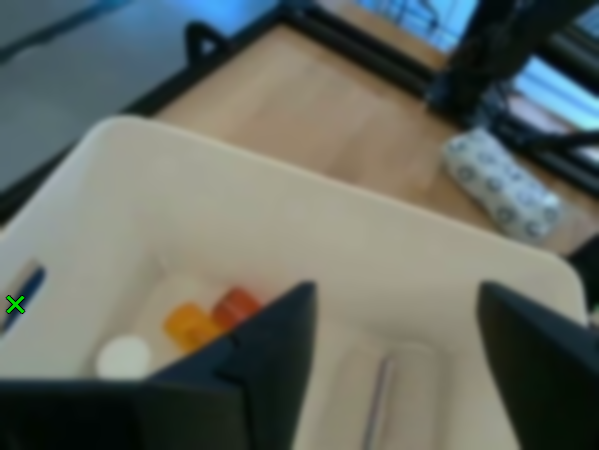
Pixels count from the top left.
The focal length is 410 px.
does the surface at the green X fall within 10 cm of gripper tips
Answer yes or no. No.
